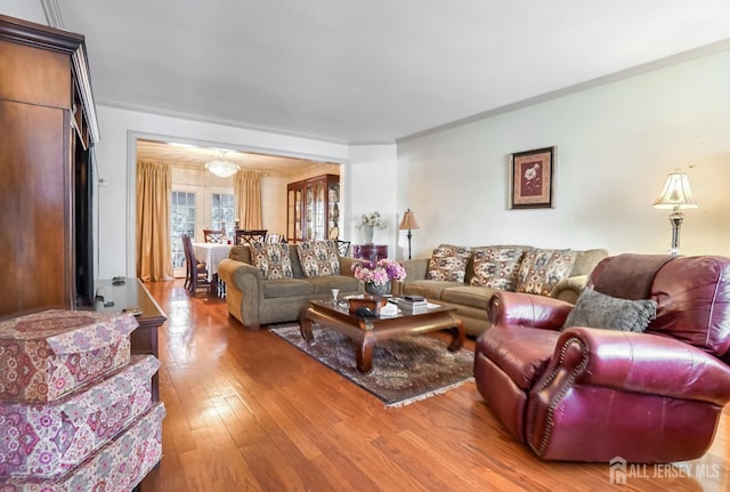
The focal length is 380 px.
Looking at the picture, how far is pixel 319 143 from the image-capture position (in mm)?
5852

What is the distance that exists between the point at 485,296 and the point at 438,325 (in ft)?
2.50

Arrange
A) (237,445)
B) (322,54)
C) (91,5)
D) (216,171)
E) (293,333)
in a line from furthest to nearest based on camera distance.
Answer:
1. (216,171)
2. (293,333)
3. (322,54)
4. (91,5)
5. (237,445)

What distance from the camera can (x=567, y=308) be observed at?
2.36 meters

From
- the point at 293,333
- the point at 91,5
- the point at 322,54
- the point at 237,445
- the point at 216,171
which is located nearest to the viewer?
the point at 237,445

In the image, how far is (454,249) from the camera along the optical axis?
14.9 ft

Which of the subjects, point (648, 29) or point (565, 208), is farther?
point (565, 208)

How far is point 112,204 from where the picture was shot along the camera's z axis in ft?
14.4

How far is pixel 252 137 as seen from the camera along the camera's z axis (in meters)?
5.27

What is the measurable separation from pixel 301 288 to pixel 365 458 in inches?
101

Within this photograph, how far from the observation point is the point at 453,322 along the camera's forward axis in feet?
9.93

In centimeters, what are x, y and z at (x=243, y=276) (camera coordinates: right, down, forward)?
(-122, 31, 380)

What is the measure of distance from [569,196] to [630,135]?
73cm

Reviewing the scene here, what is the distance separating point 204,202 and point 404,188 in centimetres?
460

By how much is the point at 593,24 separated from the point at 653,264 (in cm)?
171

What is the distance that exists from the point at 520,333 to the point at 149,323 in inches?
74.7

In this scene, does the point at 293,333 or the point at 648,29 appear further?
the point at 293,333

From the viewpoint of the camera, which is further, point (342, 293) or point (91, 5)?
point (342, 293)

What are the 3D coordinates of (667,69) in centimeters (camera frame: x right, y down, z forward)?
(254, -148, 317)

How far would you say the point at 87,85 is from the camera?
186cm

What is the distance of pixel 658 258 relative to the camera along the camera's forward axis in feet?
6.98

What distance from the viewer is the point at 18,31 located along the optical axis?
132 cm

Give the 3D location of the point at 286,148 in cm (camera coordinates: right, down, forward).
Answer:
(-115, -142, 554)
